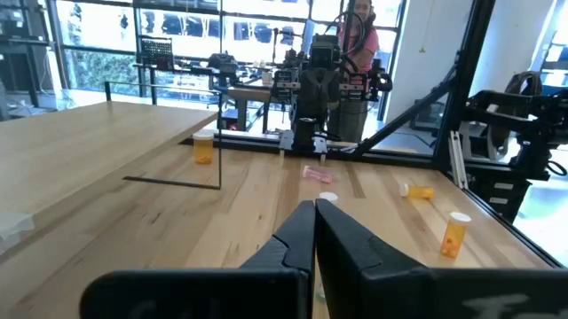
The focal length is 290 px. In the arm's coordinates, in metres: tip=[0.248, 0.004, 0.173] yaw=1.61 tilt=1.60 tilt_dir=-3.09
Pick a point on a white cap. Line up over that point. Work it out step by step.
White cap: at (460, 218)
Going straight down, the gripper lands: below the image
Gap right in the image ≈ 0.234 m
Gap up in the image ≈ 0.246 m
Image right, in the arm's axes = (cos(yaw), sin(yaw)) = (cos(1.61), sin(1.61)) = (-0.039, 0.999)
Image up, in the arm's axes = (-sin(yaw), cos(yaw)) = (-0.999, -0.039)
Move = gap right × image right + gap up × image up = 0.234 × (-0.039, 0.999) + 0.246 × (-0.999, -0.039) = (-0.255, 0.224) m
Goal = tip + move = (0.248, 0.004) + (-0.255, 0.224) = (-0.007, 0.228) m
Length of the move = √((-0.255)² + 0.224²) = 0.339 m
Lined up before the move (within 0.02 m)? 0.339 ≥ 0.02, so no
